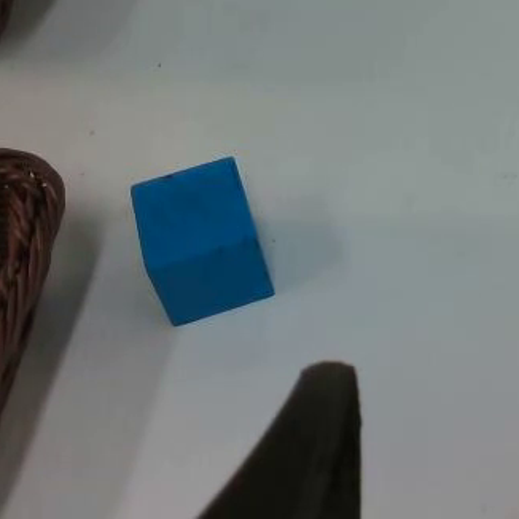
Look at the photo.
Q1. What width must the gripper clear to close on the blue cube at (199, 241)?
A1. 4.9 cm

